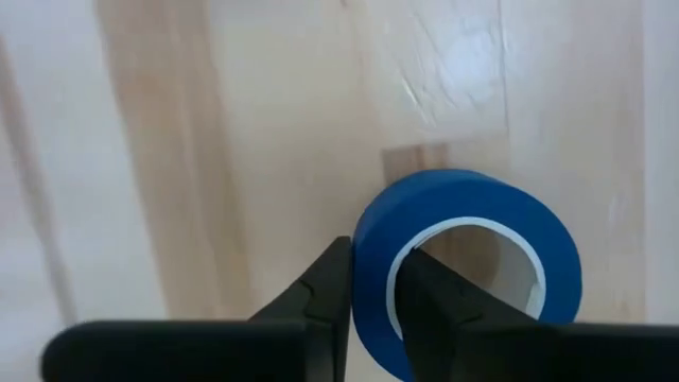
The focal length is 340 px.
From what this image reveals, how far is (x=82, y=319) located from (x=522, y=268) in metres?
0.165

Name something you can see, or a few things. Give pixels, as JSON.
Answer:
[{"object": "tape roll", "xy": [467, 270]}]

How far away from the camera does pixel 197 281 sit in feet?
0.432

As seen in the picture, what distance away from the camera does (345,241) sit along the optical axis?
10.1 cm

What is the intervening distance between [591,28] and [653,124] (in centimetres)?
3.8

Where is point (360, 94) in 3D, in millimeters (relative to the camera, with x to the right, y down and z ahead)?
(7, -33, 117)

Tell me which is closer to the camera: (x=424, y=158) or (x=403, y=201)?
(x=403, y=201)

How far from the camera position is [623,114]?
0.112 metres

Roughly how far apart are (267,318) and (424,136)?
0.083 m

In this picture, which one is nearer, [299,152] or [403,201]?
[403,201]

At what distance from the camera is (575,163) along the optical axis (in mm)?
116

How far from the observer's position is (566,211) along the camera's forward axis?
118mm

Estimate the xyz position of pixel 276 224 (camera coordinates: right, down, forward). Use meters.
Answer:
(-0.023, 0.012, 0.126)

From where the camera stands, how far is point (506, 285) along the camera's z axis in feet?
0.379

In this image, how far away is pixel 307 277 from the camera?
0.251 ft

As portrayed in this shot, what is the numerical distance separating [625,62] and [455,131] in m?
0.057

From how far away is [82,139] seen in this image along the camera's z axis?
4.96 inches

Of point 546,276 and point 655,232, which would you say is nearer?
point 546,276
